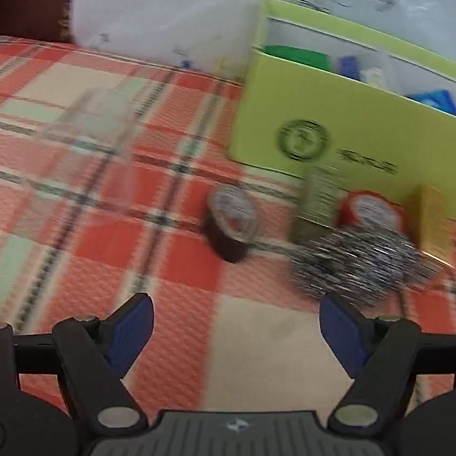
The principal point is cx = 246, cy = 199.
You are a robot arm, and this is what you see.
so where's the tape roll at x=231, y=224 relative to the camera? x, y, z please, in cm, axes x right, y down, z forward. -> (-0.3, 1.3, 22.3)
